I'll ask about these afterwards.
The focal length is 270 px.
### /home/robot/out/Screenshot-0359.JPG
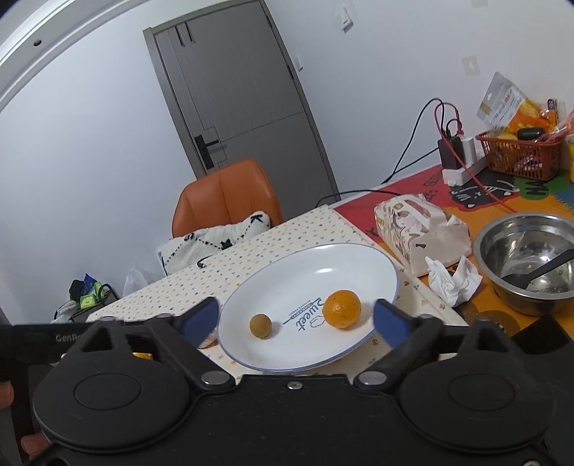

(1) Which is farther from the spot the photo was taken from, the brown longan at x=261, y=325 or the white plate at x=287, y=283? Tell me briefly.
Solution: The white plate is the more distant one.
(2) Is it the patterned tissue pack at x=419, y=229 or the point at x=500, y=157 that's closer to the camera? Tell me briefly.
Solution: The patterned tissue pack at x=419, y=229.
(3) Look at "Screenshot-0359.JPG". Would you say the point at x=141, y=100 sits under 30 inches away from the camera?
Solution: no
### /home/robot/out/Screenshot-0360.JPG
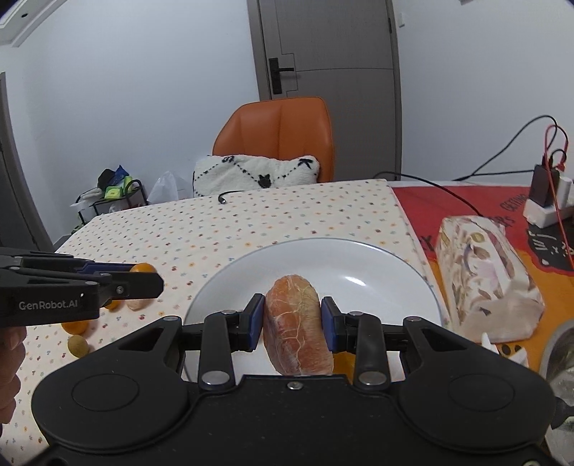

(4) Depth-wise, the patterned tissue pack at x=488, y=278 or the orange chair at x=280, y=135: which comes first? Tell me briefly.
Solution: That's the patterned tissue pack.
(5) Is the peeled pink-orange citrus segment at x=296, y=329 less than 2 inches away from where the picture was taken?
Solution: no
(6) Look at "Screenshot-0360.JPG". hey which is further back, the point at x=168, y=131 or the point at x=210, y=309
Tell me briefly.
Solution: The point at x=168, y=131, by depth.
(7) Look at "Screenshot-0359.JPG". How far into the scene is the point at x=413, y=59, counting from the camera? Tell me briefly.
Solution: Close to 26.2 inches.
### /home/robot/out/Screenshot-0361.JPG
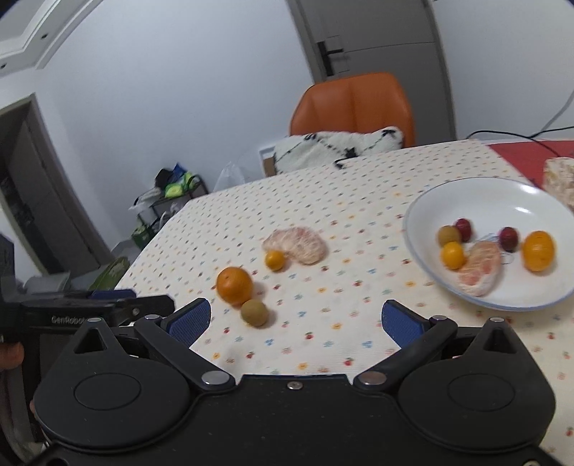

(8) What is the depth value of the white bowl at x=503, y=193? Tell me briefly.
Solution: That's 9.9 inches.
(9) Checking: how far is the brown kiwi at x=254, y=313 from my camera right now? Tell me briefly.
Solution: Somewhere near 9.6 inches.
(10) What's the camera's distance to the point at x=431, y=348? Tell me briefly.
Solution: About 2.6 inches from the camera.
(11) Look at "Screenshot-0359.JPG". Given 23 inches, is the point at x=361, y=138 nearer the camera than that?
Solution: no
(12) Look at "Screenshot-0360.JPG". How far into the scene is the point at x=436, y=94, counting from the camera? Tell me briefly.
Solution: It's about 39.0 inches away.
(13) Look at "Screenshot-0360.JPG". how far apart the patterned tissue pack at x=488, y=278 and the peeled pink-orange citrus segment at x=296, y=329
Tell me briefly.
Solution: Roughly 6.5 inches.
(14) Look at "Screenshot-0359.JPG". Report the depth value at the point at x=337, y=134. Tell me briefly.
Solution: That's 59.3 inches.
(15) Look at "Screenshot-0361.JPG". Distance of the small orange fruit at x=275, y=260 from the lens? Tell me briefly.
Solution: Around 12.1 inches.
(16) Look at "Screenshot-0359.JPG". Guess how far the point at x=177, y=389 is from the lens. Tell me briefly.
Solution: I'd estimate 1.9 inches.
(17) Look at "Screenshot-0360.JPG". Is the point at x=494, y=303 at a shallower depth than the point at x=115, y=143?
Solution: yes
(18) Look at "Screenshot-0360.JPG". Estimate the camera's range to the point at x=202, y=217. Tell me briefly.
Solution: The camera is 18.0 inches from the point at x=202, y=217.
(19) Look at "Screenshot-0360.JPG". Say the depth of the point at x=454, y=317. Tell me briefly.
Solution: It's roughly 7.7 inches from the lens.
